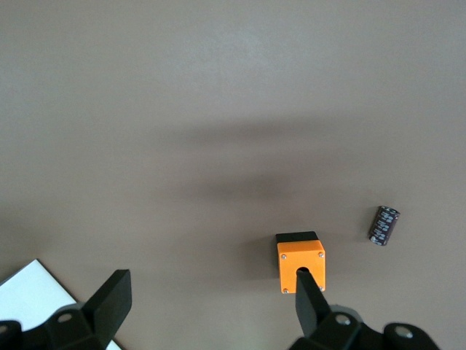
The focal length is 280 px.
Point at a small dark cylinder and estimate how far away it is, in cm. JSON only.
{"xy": [384, 225], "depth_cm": 46.7}
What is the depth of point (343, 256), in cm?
51.4
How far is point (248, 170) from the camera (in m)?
0.472
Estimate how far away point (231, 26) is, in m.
0.407
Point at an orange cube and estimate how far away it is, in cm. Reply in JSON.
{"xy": [300, 265], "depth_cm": 45.2}
